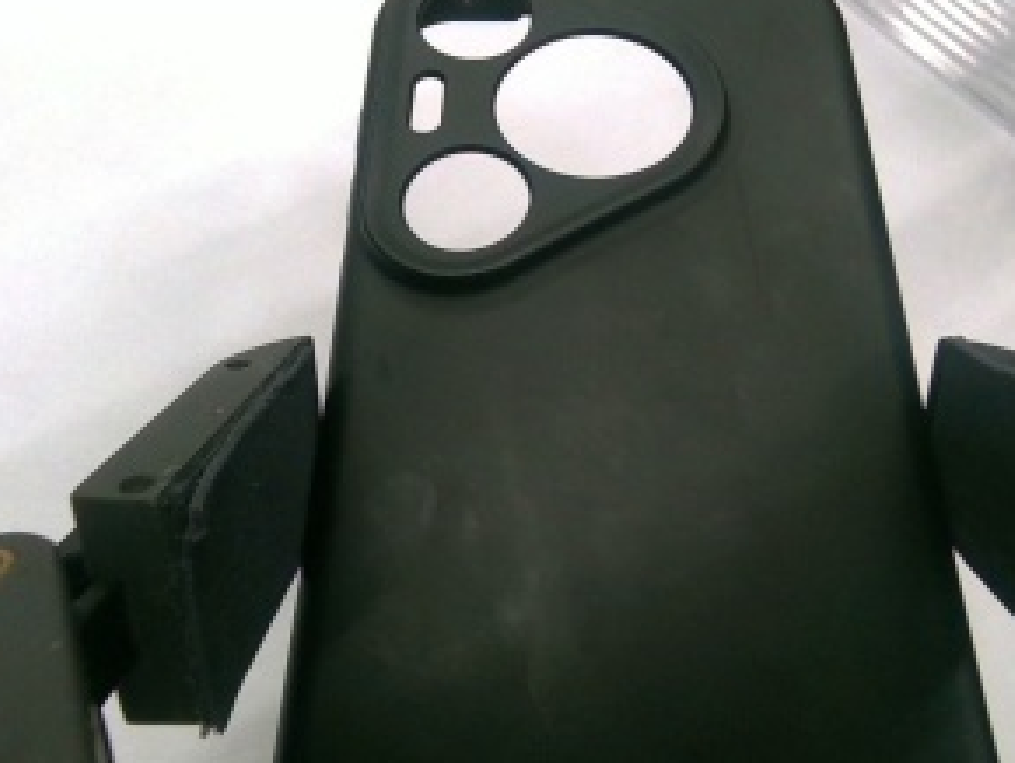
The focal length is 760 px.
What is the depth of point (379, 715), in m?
0.082
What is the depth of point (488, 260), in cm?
9.8
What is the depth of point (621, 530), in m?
0.087
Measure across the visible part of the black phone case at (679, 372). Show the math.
Actual size ≈ 7.3 cm
Edge pixels: (330, 370), (914, 375)
Size in the image = √((914 − 330)² + (375 − 370)²) = 584 px
